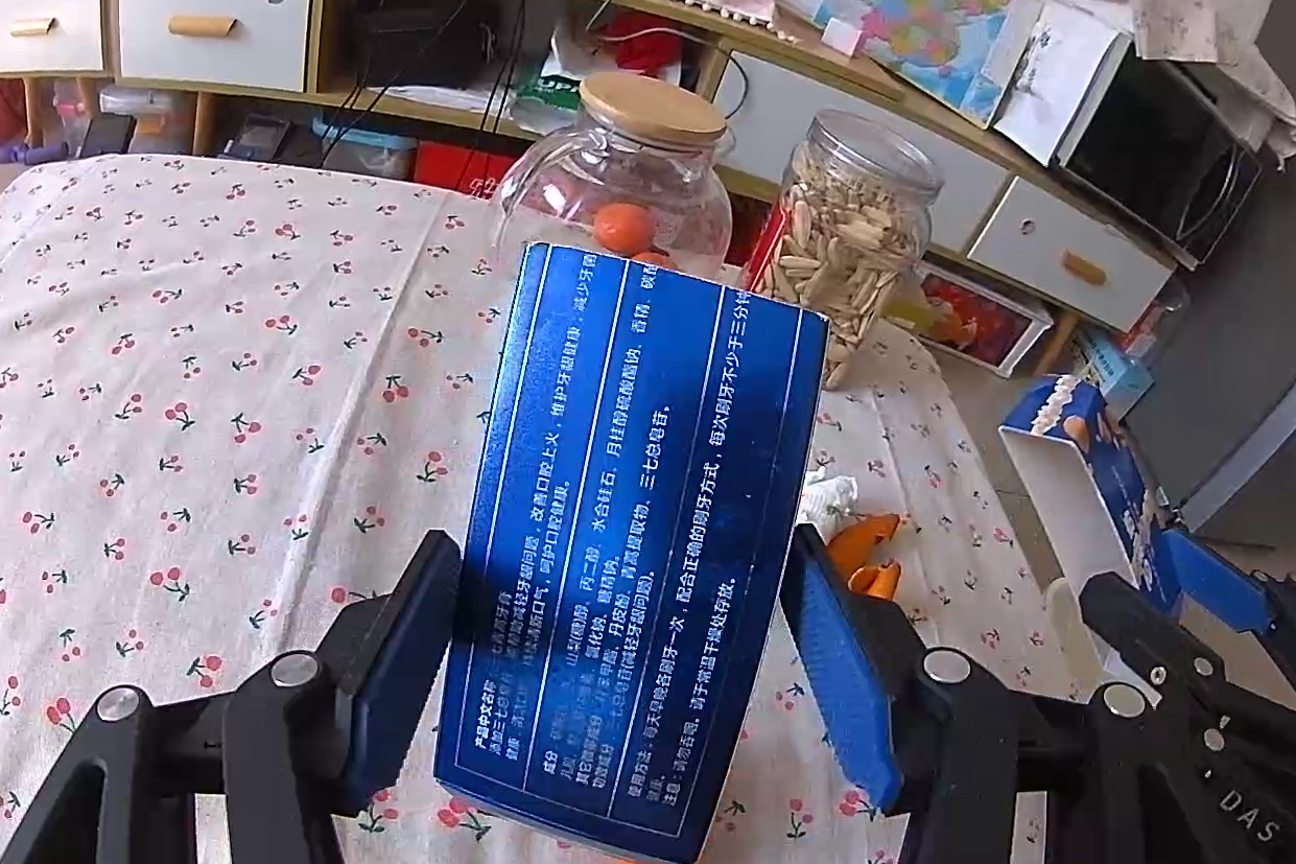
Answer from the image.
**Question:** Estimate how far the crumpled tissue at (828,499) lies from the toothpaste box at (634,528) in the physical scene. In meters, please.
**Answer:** 0.213 meters

